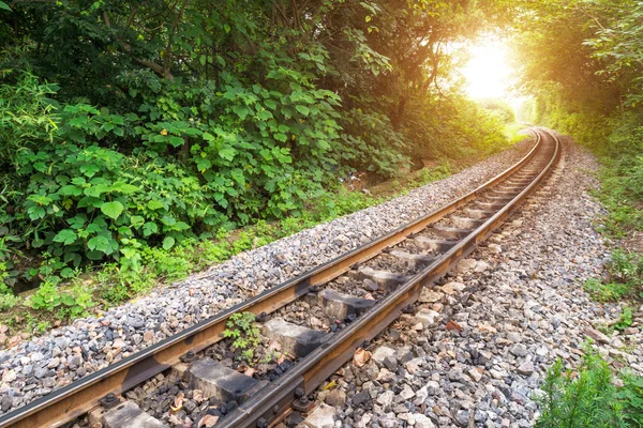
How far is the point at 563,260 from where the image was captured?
4809 millimetres

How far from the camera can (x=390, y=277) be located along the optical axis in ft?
13.3

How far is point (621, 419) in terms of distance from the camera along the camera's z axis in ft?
6.19

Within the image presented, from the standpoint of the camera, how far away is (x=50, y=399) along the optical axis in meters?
2.21

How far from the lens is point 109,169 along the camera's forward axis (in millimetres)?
4660

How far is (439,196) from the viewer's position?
8555mm

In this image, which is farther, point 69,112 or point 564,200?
point 564,200

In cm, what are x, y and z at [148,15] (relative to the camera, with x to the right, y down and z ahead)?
(-309, -355, 636)

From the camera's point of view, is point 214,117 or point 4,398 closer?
point 4,398

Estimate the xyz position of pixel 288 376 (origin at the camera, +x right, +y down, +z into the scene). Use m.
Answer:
(-0.22, 1.11, 2.43)

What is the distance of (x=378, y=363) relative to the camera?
9.17 feet

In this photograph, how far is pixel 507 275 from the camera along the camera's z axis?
14.2ft

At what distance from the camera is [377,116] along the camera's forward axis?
11.3 m

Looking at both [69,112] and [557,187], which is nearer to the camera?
[69,112]

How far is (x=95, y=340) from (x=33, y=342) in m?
0.50

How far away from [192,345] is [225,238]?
3064 millimetres

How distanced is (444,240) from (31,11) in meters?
7.35

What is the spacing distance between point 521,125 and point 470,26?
3278cm

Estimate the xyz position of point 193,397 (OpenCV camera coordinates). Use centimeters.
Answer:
(-91, 130, 253)

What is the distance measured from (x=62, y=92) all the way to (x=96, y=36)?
110 centimetres

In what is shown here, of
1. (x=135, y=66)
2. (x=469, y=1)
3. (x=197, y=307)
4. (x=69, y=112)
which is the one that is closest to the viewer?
(x=197, y=307)

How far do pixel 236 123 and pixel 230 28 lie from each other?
2.17 m

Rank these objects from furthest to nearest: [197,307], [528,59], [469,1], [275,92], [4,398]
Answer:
[528,59], [469,1], [275,92], [197,307], [4,398]
